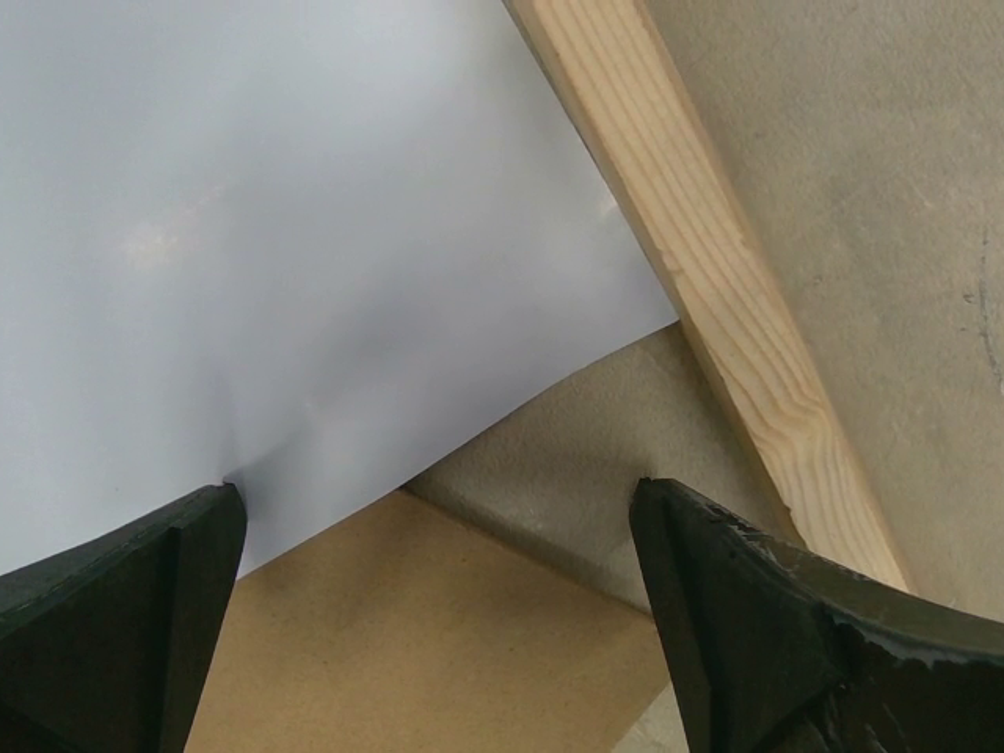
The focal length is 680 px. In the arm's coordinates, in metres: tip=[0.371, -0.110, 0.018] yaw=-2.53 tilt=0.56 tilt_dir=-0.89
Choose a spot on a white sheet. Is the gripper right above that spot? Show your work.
White sheet: pixel (215, 236)
Spot straight below the gripper: (444, 486)
Offset right in the picture ≈ -0.046 m
Offset up in the picture ≈ 0.057 m
Picture right, in the arm's axes = (cos(yaw), sin(yaw)) = (cos(-2.53), sin(-2.53)) = (-0.819, -0.574)
Picture up, in the arm's axes = (-sin(yaw), cos(yaw)) = (0.574, -0.819)
Move = offset right * picture right + offset up * picture up = -0.046 * (-0.819, -0.574) + 0.057 * (0.574, -0.819) = (0.070, -0.020) m
Goal = tip + move = (0.371, -0.110) + (0.070, -0.020) = (0.441, -0.130) m
Length of the move = sqrt(0.070^2 + (-0.020)^2) = 0.073 m
Lined up (within 0.02 m)? 0.073 >= 0.02, so no
